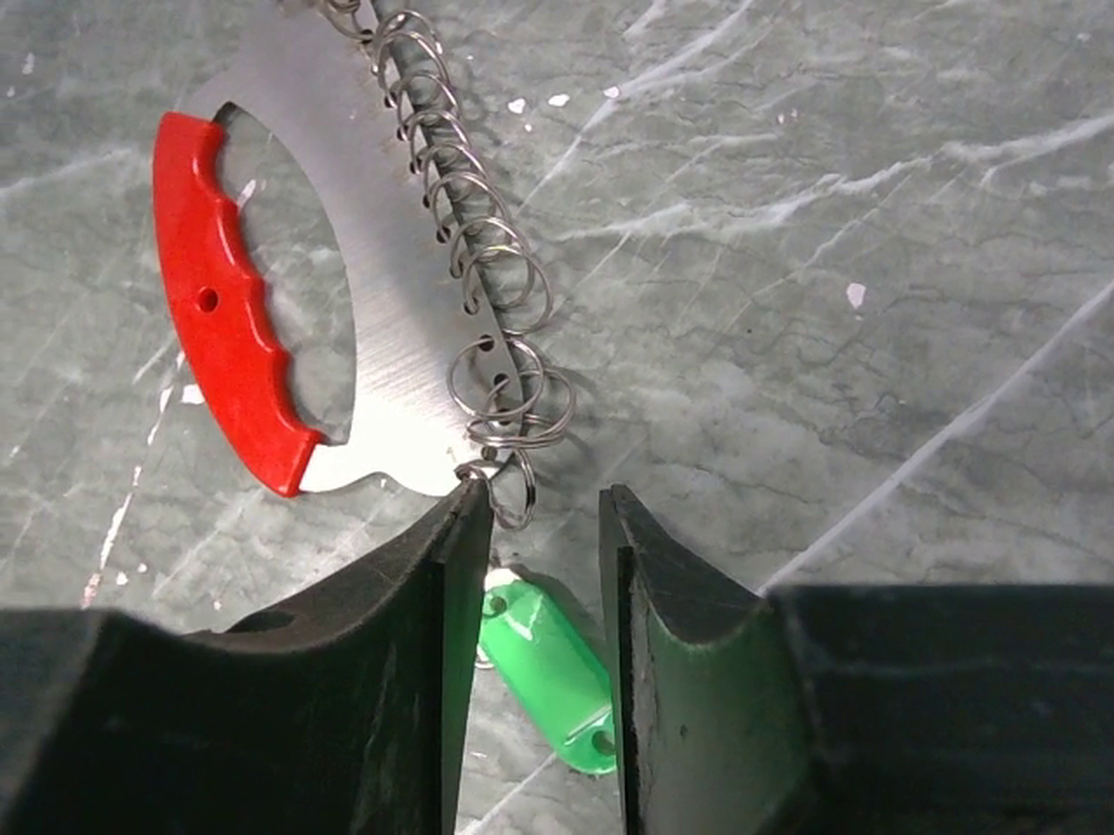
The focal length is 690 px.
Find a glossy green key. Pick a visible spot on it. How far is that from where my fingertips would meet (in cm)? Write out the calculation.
Where the fingertips would meet: at (555, 490), depth: about 14.9 cm
Glossy green key: at (543, 660), depth: about 15.6 cm
Forward = object depth - fingertip depth = 15.6 - 14.9 = 0.7 cm
Right of the fingertips: about -0.3 cm
Down from the fingertips: about 4.0 cm
Total distance = sqrt(forward^2 + right^2 + down^2) = sqrt(0.7^2 + (-0.3)^2 + 4.0^2) = 4.1 cm
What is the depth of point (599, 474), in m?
0.16
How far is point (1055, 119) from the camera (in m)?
0.14
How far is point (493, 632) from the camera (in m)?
0.16
